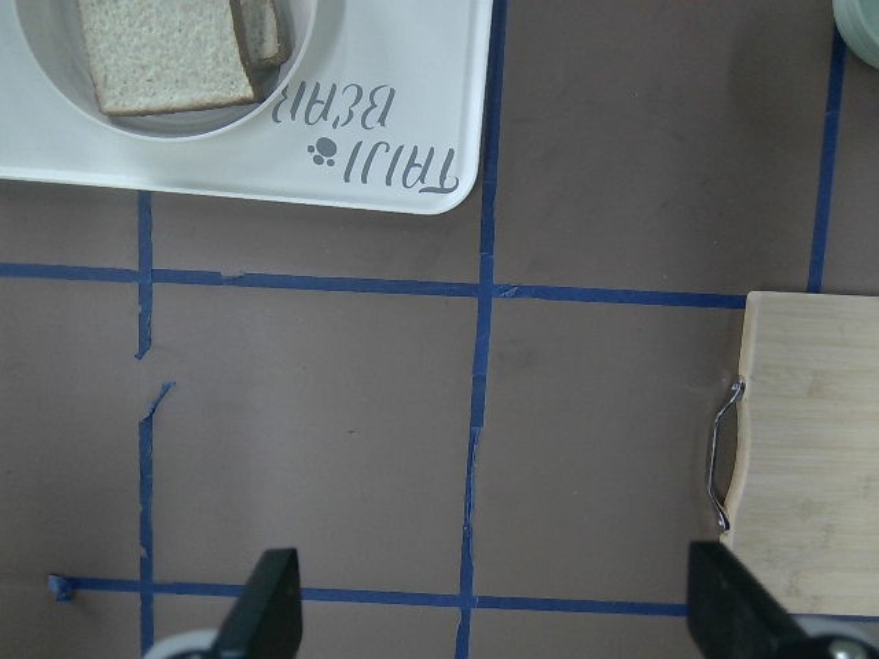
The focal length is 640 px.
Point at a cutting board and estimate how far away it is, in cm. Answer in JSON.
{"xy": [804, 490], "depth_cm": 46.1}
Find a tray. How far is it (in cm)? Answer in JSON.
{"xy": [374, 126], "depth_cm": 44.2}
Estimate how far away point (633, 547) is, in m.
0.482
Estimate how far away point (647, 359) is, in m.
0.464
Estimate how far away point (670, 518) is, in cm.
47.9
